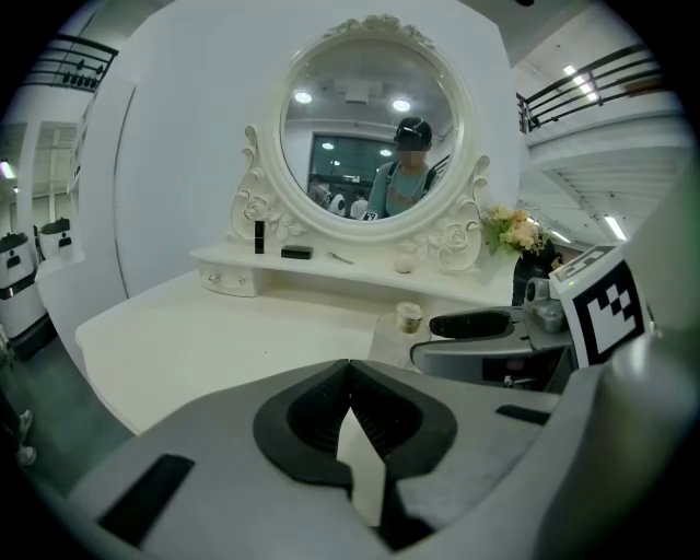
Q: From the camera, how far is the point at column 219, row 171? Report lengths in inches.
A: 13.5 inches.
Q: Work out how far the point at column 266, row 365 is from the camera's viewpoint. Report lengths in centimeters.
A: 19.3 centimeters.
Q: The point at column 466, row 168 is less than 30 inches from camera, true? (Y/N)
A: Y.
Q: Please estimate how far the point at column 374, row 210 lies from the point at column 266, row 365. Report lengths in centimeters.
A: 38.5 centimeters.
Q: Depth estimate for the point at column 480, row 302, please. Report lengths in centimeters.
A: 28.4 centimeters.
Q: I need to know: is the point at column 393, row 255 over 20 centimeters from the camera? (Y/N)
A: Y.
